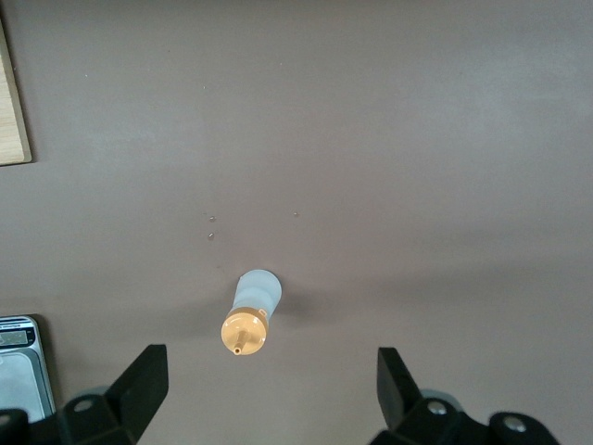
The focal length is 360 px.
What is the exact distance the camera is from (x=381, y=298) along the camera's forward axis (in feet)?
1.89

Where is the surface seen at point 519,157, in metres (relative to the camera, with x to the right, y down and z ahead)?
(0.336, -0.102, 0.541)

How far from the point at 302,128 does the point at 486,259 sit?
1.164 ft

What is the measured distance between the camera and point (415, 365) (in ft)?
1.95

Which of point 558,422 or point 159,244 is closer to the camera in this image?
point 159,244

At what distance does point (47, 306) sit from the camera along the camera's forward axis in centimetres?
58.5

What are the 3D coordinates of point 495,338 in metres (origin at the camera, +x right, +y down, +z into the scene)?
(0.323, 0.189, 0.585)

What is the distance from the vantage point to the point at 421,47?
519 mm

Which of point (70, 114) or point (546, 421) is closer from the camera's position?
point (70, 114)

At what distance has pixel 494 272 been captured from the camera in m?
0.57

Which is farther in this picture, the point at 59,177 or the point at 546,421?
the point at 546,421

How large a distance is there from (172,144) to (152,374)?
0.47 meters

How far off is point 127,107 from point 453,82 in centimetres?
48.8

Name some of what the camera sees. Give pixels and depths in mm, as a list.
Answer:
- orange cap (244, 332): 417 mm

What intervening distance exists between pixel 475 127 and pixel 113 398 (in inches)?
22.41

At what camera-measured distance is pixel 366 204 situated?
55.4 cm

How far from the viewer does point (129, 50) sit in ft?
1.72

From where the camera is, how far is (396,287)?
574 mm
